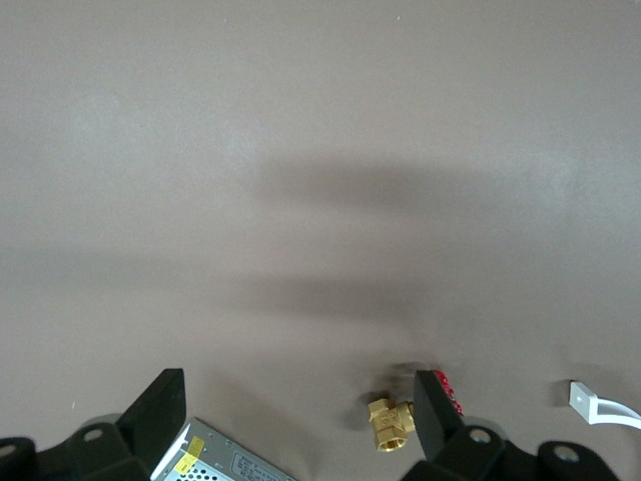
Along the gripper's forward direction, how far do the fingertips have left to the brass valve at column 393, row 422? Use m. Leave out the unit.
0.140
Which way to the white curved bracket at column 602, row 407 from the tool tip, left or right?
right
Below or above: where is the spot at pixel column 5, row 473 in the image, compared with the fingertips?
below
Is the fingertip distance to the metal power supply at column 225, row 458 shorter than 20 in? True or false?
true
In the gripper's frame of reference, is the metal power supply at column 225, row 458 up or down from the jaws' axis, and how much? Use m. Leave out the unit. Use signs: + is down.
0.127
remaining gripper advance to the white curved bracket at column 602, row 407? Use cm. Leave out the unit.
16.5
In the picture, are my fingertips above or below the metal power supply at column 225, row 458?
above
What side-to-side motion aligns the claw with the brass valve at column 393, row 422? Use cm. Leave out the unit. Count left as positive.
-6.6
